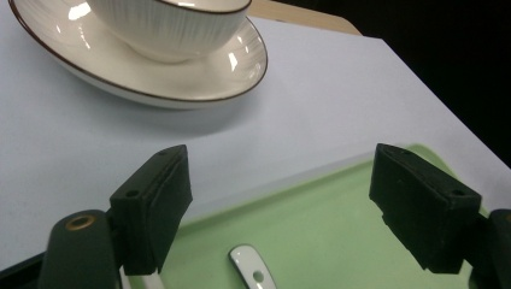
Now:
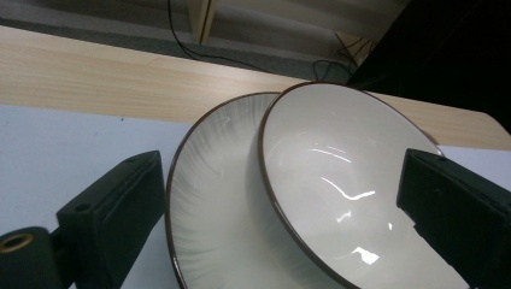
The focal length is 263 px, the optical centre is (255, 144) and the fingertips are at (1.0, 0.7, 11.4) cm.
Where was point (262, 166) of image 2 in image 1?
out of view
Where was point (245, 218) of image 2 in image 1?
[105, 31]
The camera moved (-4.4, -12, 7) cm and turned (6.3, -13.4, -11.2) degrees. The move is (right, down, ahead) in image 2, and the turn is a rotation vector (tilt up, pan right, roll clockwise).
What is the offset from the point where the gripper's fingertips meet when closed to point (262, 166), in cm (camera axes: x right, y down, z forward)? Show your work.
Same point in image 1: out of view, so can't triangulate
Estimated depth ≈ 10.2 cm
Right of the camera = (x - centre x) · depth / focal length = (262 - 255) · 10.2 / 263 = 0.3 cm
Down from the camera = (y - centre y) · depth / focal length = (166 - 144) · 10.2 / 263 = 0.9 cm
From the fingertips = (right, down, depth) - fingertips = (0.3, 0.9, 10.2) - (1.0, 0.7, 11.4) = (-0.7, 0.2, -1.2) cm
Is that point where the fingertips would close? yes
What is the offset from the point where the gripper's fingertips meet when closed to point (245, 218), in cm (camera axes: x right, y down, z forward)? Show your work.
Same point in image 1: (105, 31)
Lens distortion: small
Without the rotation = (105, 31) rotated by (-6.3, 13.4, 11.2) degrees = (200, 54)
Shift in y = 54 - 218 = -164 px
Pixels from centre = 54 - 144 = -90 px
Depth = (focal length · move down - pixels from centre · move ahead) / shift = (263 · (-12) - (-90) · 7) / (-164) = (-3156 - (-630)) / (-164) = -2526 / (-164) = 15.4 cm
Right of the camera = (x - centre x) · depth / focal length = (245 - 255) · 15.4 / 263 = -0.6 cm
Down from the camera = (y - centre y) · depth / focal length = (218 - 144) · 15.4 / 263 = 4.3 cm
From the fingertips = (right, down, depth) - fingertips = (-0.6, 4.3, 15.4) - (1.0, 0.7, 11.4) = (-1.6, 3.6, 4.0) cm
Is that point where the fingertips would close? no
